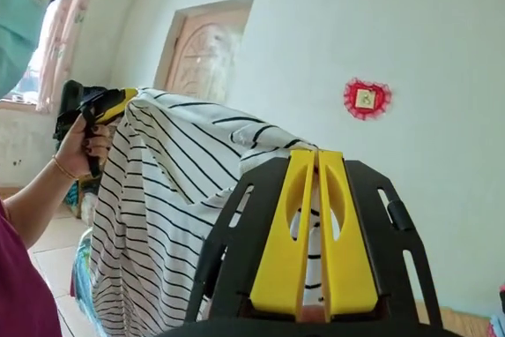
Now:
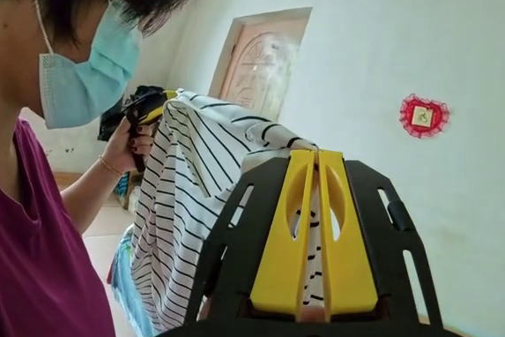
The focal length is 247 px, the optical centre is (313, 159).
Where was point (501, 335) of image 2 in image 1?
[462, 302]
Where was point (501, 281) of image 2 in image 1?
[456, 252]
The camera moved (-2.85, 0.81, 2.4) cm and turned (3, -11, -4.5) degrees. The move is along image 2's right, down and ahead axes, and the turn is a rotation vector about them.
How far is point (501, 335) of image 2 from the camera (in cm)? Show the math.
Match in image 1: (462, 302)
Lens distortion: too large to triangulate
Depth ≈ 135.8 cm
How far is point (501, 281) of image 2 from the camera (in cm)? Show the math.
Match in image 1: (456, 252)
Lens distortion: too large to triangulate
Depth ≈ 150.4 cm
